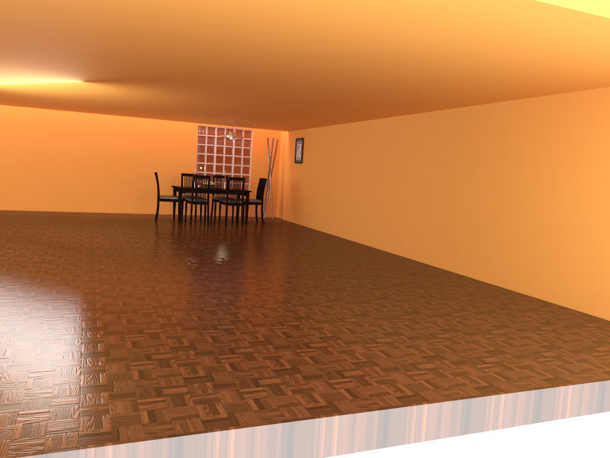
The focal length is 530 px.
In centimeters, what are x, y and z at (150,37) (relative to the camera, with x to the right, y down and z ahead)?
(-95, -118, 326)

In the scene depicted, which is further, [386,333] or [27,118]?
[27,118]

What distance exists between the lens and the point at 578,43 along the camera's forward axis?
282 centimetres

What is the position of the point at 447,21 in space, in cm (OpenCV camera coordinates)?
(69, -101, 256)

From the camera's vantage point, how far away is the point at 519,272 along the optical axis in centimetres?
471

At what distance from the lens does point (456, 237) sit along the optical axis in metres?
5.53

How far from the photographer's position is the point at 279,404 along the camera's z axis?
2.16 metres

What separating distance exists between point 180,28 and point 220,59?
80cm

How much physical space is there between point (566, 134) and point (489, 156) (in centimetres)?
88

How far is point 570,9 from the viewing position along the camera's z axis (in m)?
2.28

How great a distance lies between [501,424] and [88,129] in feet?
28.7

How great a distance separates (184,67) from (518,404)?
131 inches

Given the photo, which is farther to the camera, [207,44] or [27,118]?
[27,118]

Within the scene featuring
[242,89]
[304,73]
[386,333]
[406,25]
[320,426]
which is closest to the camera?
[320,426]

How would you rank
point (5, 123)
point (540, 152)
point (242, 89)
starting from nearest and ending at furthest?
point (540, 152) → point (242, 89) → point (5, 123)

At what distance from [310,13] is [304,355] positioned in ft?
5.63

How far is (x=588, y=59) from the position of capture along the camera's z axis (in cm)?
315

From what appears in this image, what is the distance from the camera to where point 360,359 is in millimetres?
2735

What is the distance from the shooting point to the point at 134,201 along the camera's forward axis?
9727 mm

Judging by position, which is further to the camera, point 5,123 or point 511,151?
point 5,123

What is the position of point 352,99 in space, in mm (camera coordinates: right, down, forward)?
(486, -1324, 5422)

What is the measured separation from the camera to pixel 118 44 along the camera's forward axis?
11.5 feet

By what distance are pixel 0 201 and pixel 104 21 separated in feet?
23.7
